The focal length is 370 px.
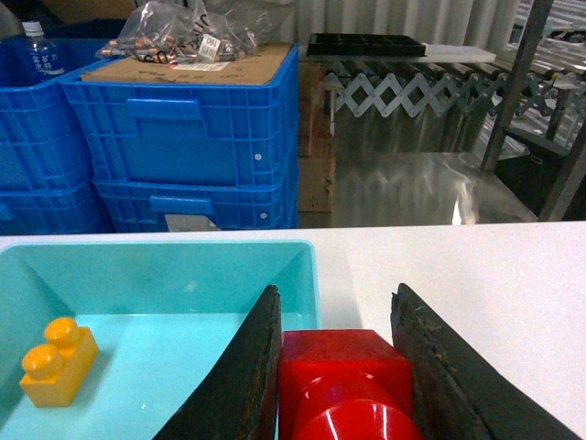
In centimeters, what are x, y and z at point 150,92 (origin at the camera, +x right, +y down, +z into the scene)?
(-20.7, -19.4, 51.7)

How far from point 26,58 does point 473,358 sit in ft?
3.54

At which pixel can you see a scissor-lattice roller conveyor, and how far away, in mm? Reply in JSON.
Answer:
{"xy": [412, 87], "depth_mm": 1388}

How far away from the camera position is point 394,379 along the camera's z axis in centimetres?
7.9

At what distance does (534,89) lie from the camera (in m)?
1.43

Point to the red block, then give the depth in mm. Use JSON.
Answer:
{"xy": [344, 371], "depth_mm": 78}

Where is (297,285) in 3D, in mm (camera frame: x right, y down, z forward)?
(-1, 61, 401)

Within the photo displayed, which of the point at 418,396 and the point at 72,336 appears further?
the point at 72,336

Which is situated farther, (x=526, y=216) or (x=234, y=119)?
(x=526, y=216)

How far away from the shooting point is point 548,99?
1477 millimetres

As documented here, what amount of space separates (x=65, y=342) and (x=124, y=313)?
89mm

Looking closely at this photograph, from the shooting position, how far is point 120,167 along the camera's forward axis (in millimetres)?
591

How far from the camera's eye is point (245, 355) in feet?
0.23

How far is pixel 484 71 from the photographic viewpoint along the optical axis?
143.5cm

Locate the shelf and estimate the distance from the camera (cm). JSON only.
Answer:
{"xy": [518, 87], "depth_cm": 115.7}

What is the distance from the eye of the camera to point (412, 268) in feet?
1.65

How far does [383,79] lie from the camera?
1371 mm

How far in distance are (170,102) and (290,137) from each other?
279mm

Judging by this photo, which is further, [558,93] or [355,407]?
[558,93]

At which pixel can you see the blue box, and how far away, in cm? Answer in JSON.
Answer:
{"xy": [311, 275], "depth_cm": 34.3}

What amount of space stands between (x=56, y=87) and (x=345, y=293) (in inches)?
19.58
